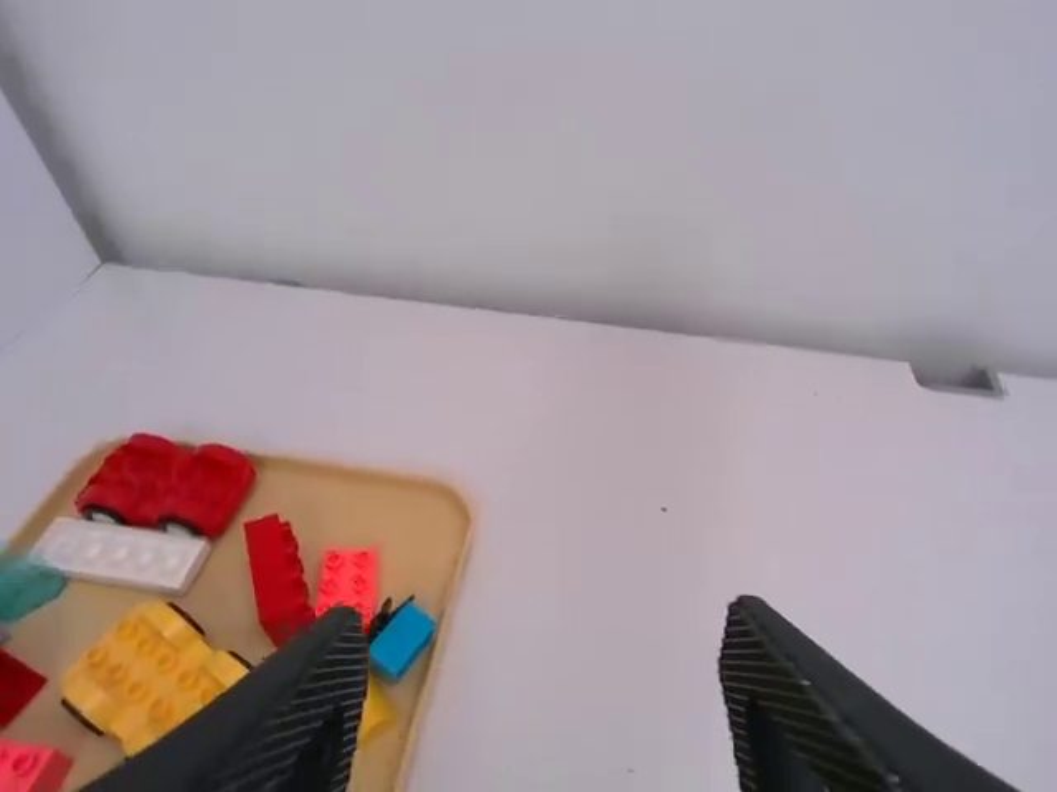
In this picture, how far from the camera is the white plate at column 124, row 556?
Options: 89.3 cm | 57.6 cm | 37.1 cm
37.1 cm
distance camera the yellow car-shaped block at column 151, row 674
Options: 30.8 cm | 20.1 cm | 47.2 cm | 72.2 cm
30.8 cm
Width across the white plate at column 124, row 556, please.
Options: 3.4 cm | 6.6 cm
3.4 cm
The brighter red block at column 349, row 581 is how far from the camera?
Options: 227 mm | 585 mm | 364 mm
364 mm
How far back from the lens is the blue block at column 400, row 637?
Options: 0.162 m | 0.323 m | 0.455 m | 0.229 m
0.323 m
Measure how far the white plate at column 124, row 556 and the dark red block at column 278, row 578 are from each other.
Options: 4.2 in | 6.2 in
4.2 in
